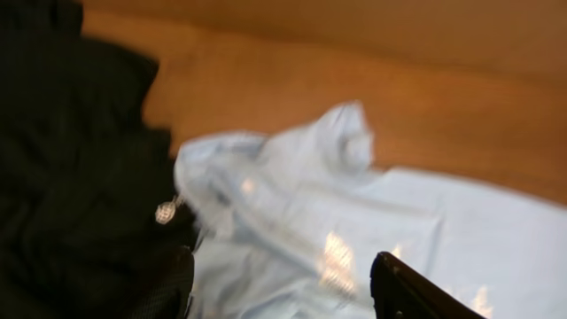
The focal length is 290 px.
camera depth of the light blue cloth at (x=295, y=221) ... 0.35 m.
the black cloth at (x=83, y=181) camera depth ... 0.29 m.
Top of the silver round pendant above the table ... 0.04 m.
